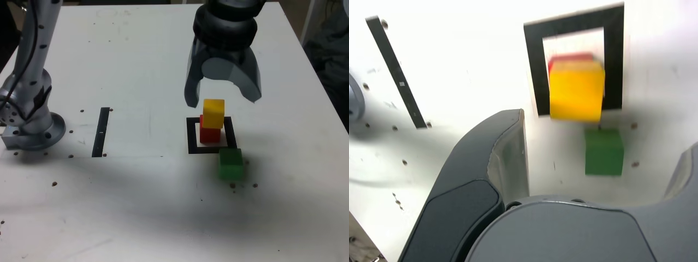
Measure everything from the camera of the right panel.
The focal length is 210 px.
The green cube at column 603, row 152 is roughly 0.040 m across.
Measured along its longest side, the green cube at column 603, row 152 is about 0.057 m.
